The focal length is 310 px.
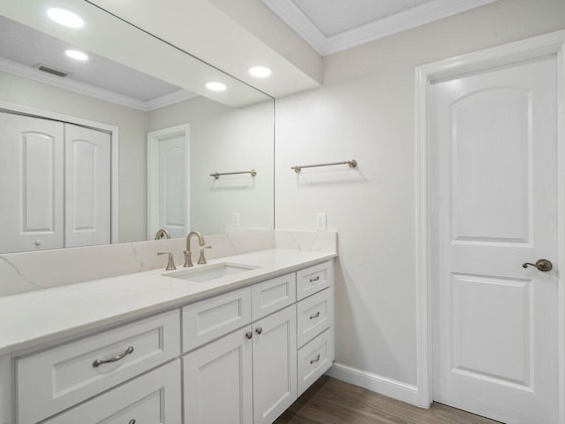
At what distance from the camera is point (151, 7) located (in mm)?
1423

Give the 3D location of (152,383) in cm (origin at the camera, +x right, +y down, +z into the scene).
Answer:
(-44, 58, 106)

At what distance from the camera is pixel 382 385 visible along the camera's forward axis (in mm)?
2016

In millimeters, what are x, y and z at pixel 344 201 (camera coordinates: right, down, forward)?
(436, -77, 2177)

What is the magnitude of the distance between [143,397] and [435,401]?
5.78 feet

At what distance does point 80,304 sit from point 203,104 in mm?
1410

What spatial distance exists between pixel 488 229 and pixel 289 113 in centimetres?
159

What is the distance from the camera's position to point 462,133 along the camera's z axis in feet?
5.97

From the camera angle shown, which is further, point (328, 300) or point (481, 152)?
point (328, 300)

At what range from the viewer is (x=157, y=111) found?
1.74m

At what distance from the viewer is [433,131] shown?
1904 millimetres

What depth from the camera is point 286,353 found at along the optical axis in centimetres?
169

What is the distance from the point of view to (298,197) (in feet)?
7.86

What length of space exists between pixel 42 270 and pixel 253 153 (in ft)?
5.04

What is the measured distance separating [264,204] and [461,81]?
1545 millimetres

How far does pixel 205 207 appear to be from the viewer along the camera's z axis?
2046 mm

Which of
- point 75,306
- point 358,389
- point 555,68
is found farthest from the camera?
point 358,389

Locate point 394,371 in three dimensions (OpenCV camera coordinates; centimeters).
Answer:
(73, 103, 199)

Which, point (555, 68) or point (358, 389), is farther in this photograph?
point (358, 389)

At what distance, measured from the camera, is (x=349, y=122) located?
2155 millimetres

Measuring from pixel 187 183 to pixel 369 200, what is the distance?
1192 mm

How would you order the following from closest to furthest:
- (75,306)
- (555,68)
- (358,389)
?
(75,306)
(555,68)
(358,389)

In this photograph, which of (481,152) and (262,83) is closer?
(481,152)
